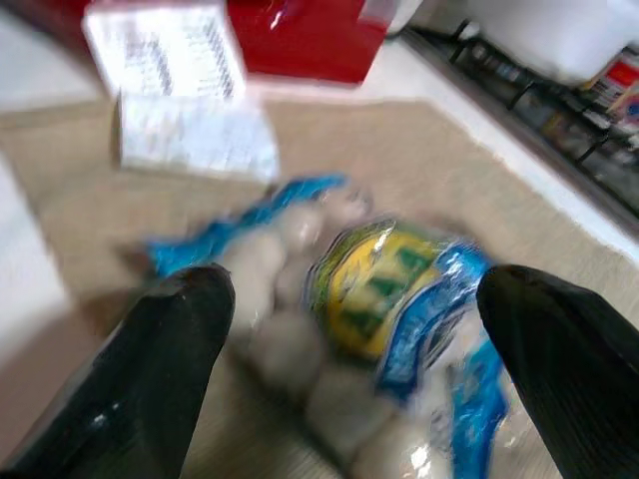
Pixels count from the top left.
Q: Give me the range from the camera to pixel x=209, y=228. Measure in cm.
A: 16.2cm.
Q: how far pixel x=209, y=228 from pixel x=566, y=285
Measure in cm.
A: 12.6cm.
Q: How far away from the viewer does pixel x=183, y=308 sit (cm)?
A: 7.4cm.
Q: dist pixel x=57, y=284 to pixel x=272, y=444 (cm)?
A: 8.6cm.
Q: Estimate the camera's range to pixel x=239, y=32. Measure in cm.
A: 24.6cm.
